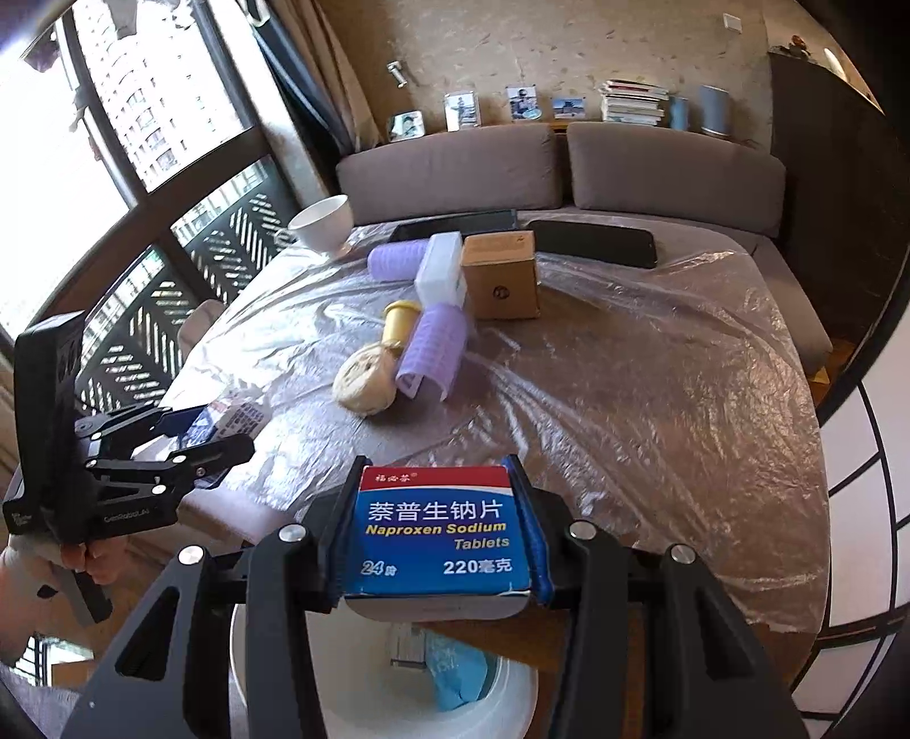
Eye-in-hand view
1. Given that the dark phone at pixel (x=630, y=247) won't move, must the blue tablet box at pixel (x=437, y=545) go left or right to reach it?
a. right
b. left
a.
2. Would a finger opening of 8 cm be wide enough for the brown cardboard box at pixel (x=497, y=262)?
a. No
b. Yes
b.
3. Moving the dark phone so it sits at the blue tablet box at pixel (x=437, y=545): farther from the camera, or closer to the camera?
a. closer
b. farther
a.
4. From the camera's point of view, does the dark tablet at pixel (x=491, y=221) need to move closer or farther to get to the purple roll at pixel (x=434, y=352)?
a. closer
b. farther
a.
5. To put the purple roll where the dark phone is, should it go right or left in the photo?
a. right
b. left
a.
